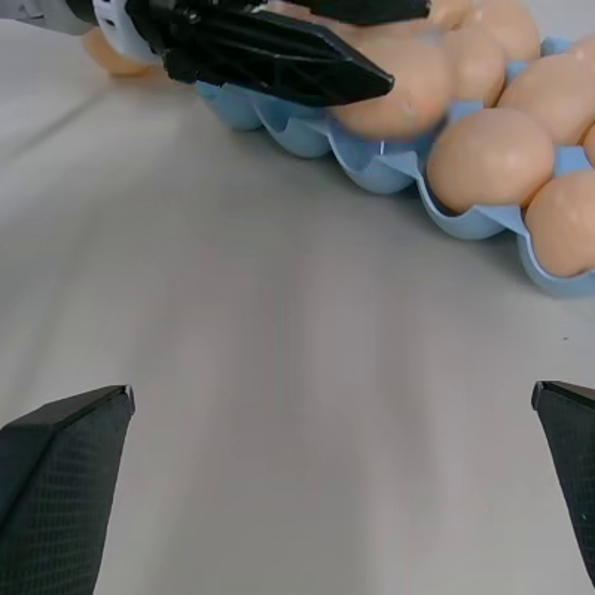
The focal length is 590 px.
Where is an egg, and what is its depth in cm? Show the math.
Position in the image: (585, 222)
Edge pixels: (577, 171), (591, 268)
Size in the image = sqrt((591 - 577)^2 + (268 - 171)^2) = 98 px
Real size: about 3.5 cm
Distance = focal length * real size / size in the image = 590 * 3.5 / 98 = 21.1 cm
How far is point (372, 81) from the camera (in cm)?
20.1
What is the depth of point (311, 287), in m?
0.234
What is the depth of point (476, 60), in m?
0.250
